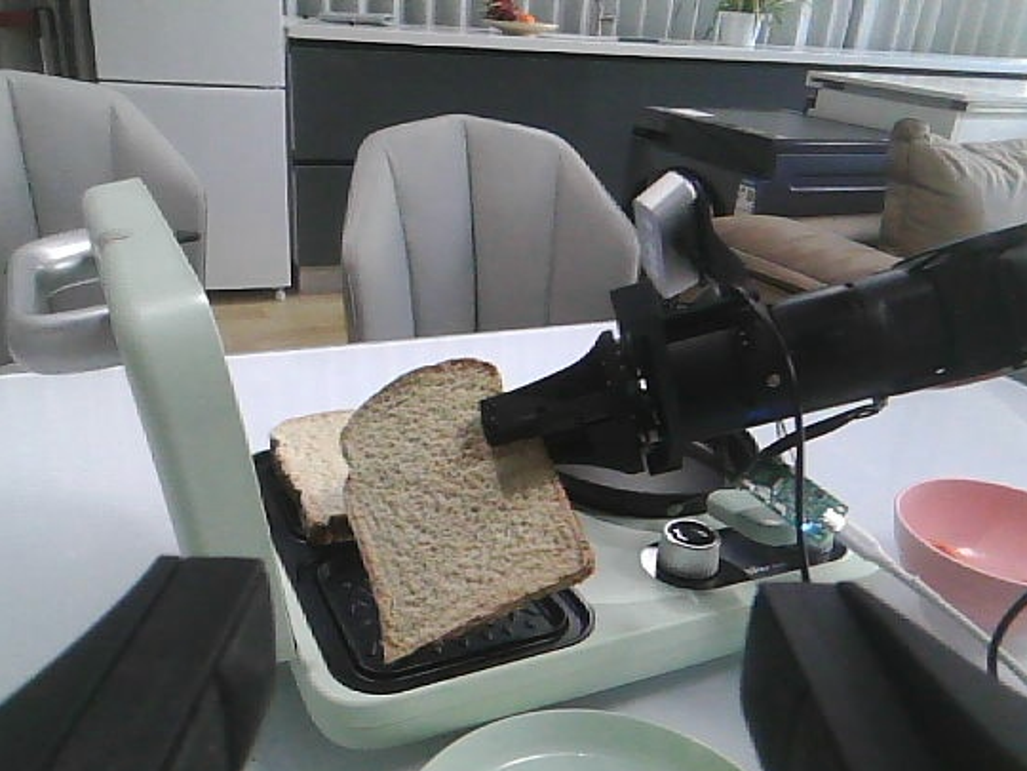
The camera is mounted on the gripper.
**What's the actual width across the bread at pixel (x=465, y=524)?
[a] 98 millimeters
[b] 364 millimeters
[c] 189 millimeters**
[a]

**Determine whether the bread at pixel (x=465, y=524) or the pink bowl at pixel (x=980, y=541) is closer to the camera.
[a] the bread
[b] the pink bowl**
[a]

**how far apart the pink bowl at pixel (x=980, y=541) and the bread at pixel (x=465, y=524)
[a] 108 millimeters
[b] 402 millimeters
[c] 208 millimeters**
[b]

